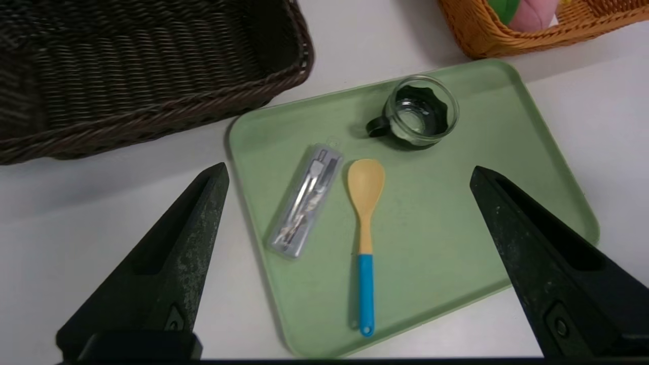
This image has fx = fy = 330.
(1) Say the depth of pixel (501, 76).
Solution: about 44.0 centimeters
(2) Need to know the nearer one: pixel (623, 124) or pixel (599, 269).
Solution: pixel (599, 269)
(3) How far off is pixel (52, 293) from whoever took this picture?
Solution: about 29.7 centimeters
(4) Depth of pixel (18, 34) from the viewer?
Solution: about 32.7 centimeters
